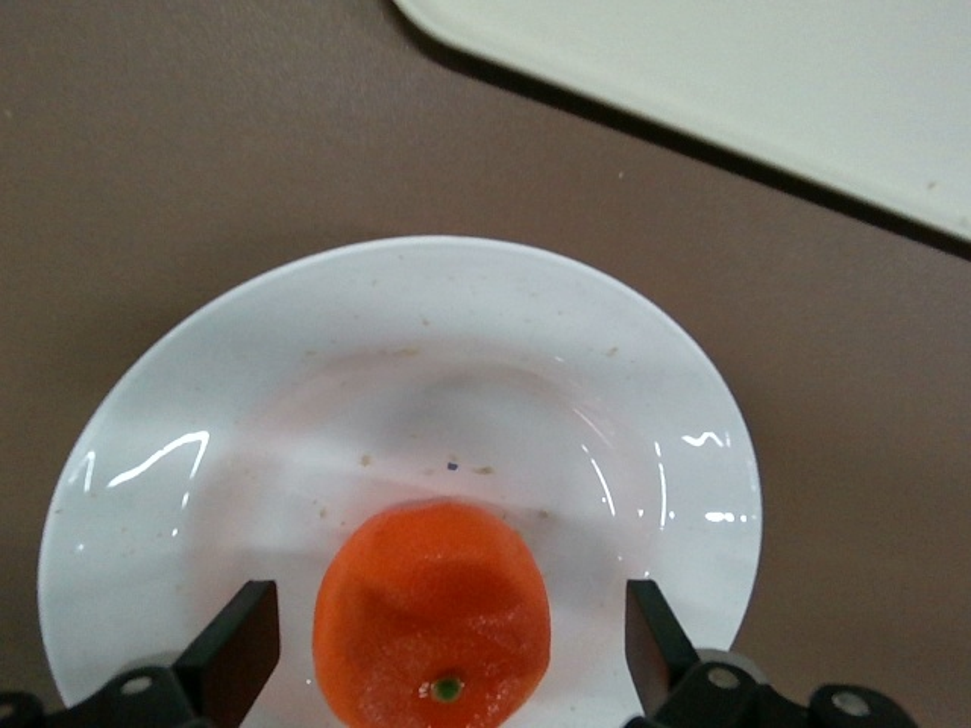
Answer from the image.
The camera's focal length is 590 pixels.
- Determine how far the end effector tips are from the plate near x=304, y=395. I need it in mm. Roughly is fine. Format: JSON
- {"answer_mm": 73}
- Robot, how far up or down in your own frame do you need to shift to line up with the orange near x=433, y=615? I need it in mm. Roughly is fine. Format: JSON Positive means up.
- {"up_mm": -2}
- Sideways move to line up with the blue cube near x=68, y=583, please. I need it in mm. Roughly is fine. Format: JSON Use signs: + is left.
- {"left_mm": null}
